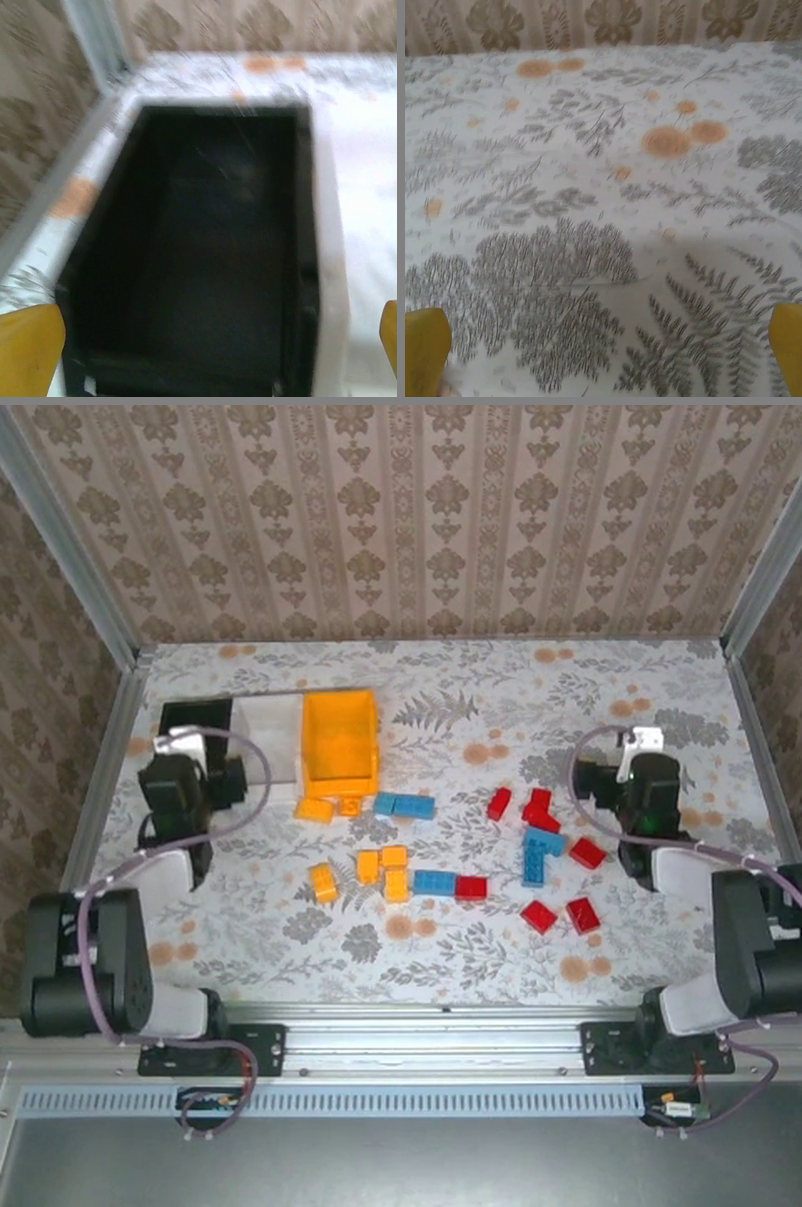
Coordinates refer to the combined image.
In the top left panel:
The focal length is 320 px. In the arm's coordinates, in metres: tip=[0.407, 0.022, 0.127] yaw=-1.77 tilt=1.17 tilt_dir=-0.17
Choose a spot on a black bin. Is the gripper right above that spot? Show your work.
Black bin: pixel (197, 248)
Where the gripper would land: (240, 393)
Gap right in the image ≈ -0.027 m
Gap up in the image ≈ 0.094 m
Image right, in the arm's axes = (cos(yaw), sin(yaw)) = (cos(-1.77), sin(-1.77)) = (-0.198, -0.980)
Image up, in the arm's axes = (-sin(yaw), cos(yaw)) = (0.980, -0.198)
Move = gap right * image right + gap up * image up = -0.027 * (-0.198, -0.980) + 0.094 * (0.980, -0.198) = (0.097, 0.008) m
Goal = tip + move = (0.407, 0.022) + (0.097, 0.008) = (0.504, 0.030) m
Length of the move = sqrt(0.097^2 + 0.008^2) = 0.097 m
Lined up (within 0.02 m)? 0.097 >= 0.02, so no
